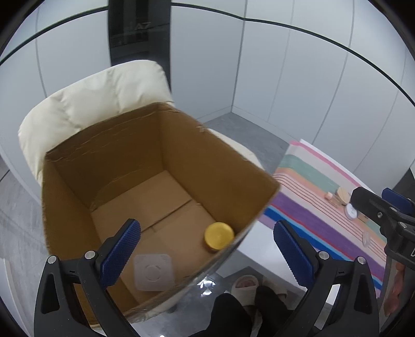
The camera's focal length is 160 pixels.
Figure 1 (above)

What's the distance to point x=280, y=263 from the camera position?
Roughly 27.4 cm from the viewpoint.
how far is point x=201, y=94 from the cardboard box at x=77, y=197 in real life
Looks like 116.8 cm.
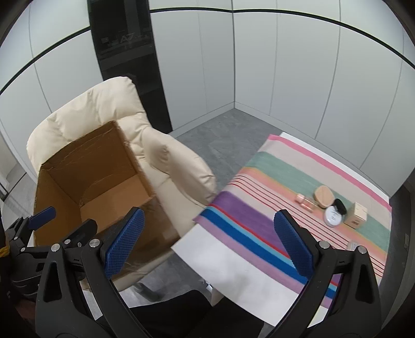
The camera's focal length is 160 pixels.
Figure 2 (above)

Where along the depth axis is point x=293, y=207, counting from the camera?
About 35.4 cm from the camera.
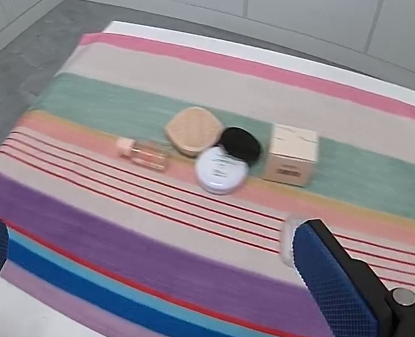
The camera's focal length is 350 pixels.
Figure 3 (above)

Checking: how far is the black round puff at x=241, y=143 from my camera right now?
I'd estimate 40.5 cm.
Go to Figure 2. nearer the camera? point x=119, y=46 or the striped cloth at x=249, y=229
The striped cloth at x=249, y=229 is closer.
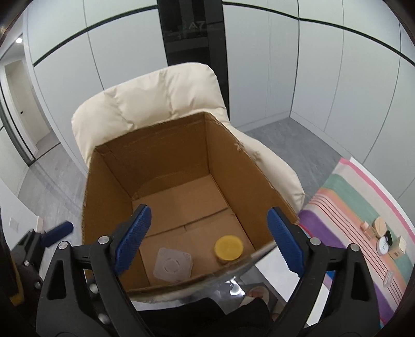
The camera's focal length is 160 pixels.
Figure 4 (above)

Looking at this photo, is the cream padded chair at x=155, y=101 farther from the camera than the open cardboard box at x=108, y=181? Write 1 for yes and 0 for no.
1
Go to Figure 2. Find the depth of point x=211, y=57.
Somewhere near 110.7 cm.
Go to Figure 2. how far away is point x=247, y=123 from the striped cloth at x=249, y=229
The distance is about 124.3 cm.
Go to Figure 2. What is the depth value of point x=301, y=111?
The camera is 106.7 cm from point x=301, y=111.
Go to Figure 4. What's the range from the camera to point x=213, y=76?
It's about 48.6 cm away.
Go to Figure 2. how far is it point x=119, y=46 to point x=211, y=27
Straight line: 72.8 cm.
